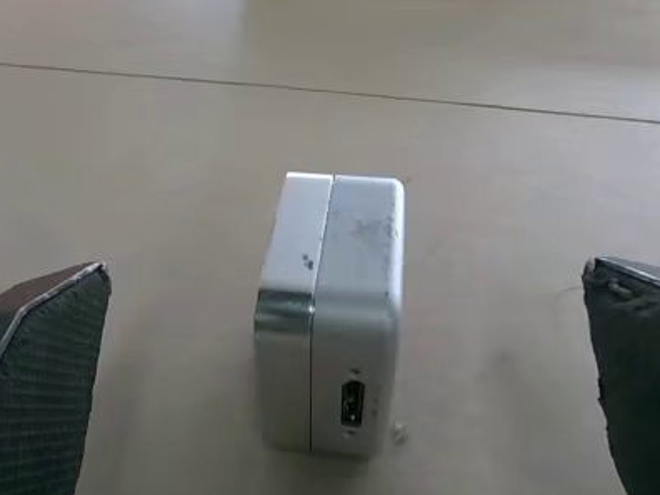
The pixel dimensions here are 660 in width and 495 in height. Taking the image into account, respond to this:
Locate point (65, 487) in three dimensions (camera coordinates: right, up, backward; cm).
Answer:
(-3.3, -3.0, -7.9)

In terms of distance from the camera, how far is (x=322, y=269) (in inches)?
3.87

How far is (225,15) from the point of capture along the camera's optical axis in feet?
0.894

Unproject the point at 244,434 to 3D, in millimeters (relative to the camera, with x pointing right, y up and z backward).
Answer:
(-16, -34, -121)

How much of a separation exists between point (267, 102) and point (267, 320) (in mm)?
143

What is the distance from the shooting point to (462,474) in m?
0.117

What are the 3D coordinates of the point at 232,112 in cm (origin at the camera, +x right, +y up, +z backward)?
(-3.3, 4.5, -21.6)

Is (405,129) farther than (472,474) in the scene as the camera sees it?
Yes

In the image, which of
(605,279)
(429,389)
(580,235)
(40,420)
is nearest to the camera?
(40,420)

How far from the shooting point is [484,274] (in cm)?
15.6

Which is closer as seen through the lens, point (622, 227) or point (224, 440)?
point (224, 440)

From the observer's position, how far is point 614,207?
0.180 meters

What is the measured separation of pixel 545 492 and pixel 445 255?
62mm

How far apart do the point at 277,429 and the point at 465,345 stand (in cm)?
5.0

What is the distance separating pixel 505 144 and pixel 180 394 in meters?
0.128

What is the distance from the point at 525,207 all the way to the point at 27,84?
0.176 m

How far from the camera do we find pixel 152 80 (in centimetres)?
23.5

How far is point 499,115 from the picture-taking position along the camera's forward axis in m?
0.217

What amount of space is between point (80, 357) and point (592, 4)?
0.889ft

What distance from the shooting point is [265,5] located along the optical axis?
0.279 meters

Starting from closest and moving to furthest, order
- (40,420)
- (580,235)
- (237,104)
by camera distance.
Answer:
(40,420) → (580,235) → (237,104)

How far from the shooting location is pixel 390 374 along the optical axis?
0.327 feet

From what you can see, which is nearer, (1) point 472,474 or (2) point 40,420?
(2) point 40,420
